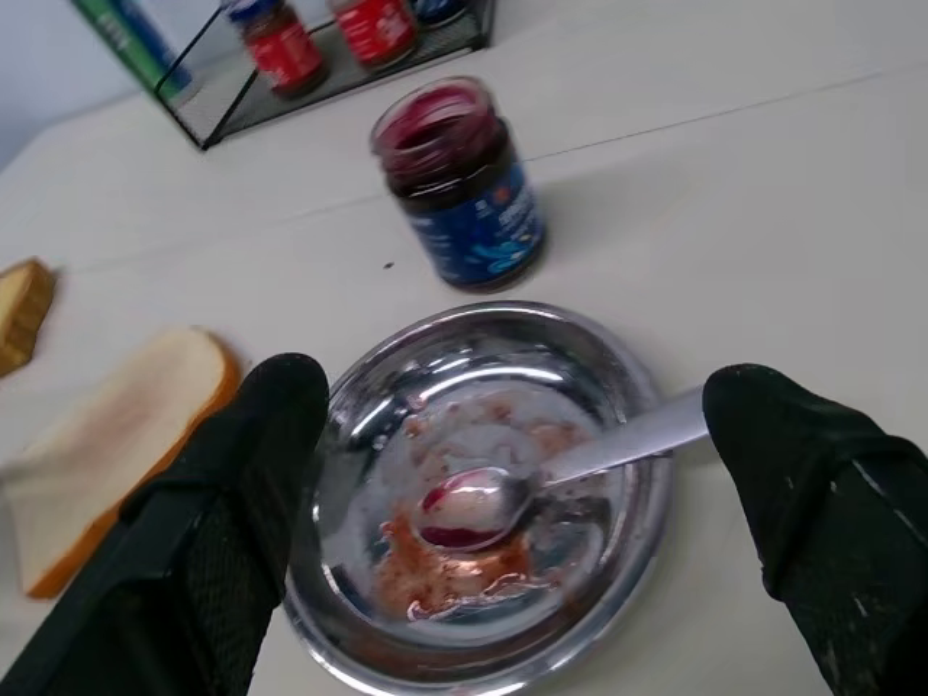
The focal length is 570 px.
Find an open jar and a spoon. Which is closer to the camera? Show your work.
Open jar: at (460, 184), depth ~ 23.1 cm
Spoon: at (500, 495), depth ~ 20.6 cm
Comparison: 20.6 < 23.1
Closer to the camera: spoon
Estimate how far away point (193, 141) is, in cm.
53.6
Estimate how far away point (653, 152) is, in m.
0.291
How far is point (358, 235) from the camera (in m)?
0.350
